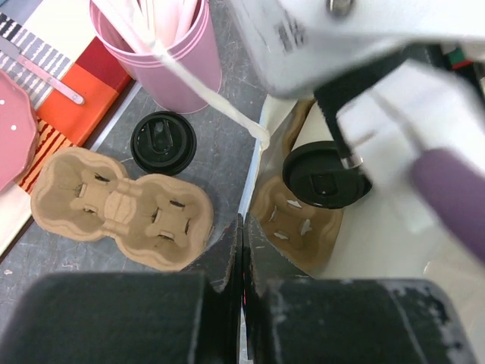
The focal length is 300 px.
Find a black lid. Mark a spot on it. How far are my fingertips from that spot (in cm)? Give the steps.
Where the fingertips would meet: at (243, 220), depth ≈ 14.9 cm
Black lid: at (164, 140), depth ≈ 39.3 cm
Ahead = object depth − fingertip depth = 39.3 − 14.9 = 24.4 cm
Right of the fingertips ≈ -10.8 cm
Down from the fingertips ≈ -7.5 cm
Total distance = √(ahead² + right² + down²) = √(24.4² + (-10.8)² + (-7.5)²) = 27.7 cm
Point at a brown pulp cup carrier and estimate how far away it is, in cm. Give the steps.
Position in the image: (157, 216)
Edges: (38, 178), (207, 238)
Span in pixels = √((207 − 38)² + (238 − 178)²) = 179 px
Real span ≈ 21.4 cm
Distance from the camera = focal length × real span ÷ span in pixels = 300 × 21.4 ÷ 179 = 35.9 cm
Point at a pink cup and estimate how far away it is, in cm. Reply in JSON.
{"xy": [195, 51], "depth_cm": 28.9}
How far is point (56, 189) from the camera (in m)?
0.361
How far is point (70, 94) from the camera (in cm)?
40.8
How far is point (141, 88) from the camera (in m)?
0.418
